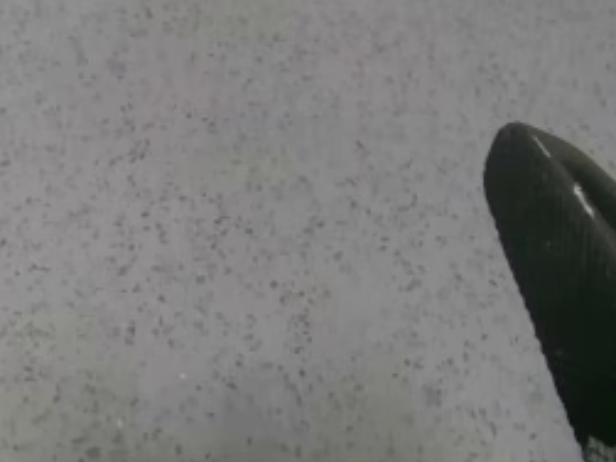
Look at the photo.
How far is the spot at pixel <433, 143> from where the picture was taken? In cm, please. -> Approximately 39.6 cm.
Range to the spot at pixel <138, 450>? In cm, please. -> Approximately 26.9 cm.
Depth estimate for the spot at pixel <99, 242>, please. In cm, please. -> Approximately 31.9 cm.
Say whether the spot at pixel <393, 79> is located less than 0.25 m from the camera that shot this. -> Nope.
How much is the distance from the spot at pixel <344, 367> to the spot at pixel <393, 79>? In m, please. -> Approximately 0.173 m.
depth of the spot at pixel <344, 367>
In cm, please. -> Approximately 30.7 cm.
